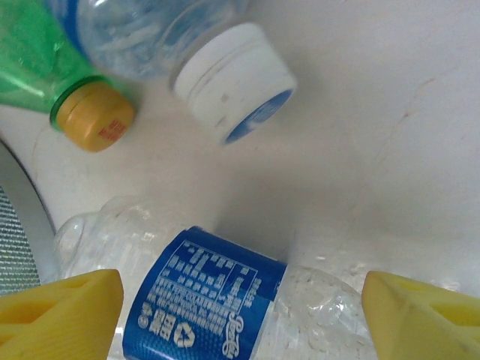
- Looking from the camera, where would a wedge on the white cap located at (232,79) stop it from drifting sideways into the yellow-capped bottle located at (45,52), right or left?
= left
- If the white cap located at (232,79) and the yellow-capped bottle located at (45,52) traded places in a tray, with the yellow-capped bottle located at (45,52) moving to where the white cap located at (232,79) is, which way in the image would the yellow-capped bottle located at (45,52) move, right or left?
= right
- Sorting items by how far they are from the camera, closest first, does the yellow-capped bottle located at (45,52) come after the white cap located at (232,79)?
= yes
